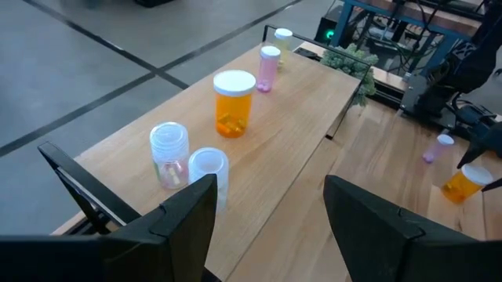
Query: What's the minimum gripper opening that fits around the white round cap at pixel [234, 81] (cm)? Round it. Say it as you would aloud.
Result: Four centimetres
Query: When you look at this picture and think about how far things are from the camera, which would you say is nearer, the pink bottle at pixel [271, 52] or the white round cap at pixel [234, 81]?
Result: The white round cap
